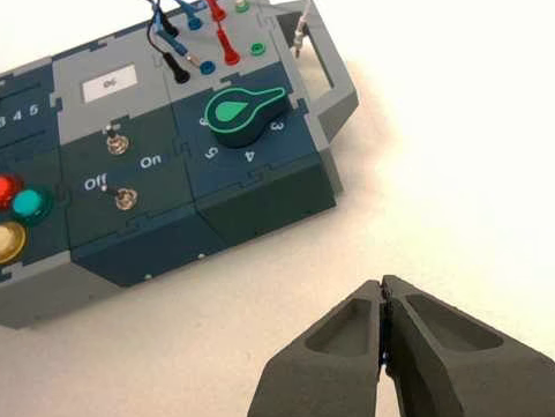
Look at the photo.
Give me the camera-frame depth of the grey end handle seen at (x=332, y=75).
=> It's 392 mm away.
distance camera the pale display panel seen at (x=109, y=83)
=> The depth is 455 mm.
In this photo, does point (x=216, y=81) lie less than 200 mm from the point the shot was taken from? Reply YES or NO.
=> NO.
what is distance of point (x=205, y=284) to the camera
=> Point (x=205, y=284) sits about 436 mm away.
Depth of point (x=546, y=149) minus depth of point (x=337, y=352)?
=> It's 310 mm deeper.
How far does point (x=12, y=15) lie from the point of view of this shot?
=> Point (x=12, y=15) sits about 674 mm away.
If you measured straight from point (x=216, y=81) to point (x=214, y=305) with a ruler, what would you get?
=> 188 mm or so.
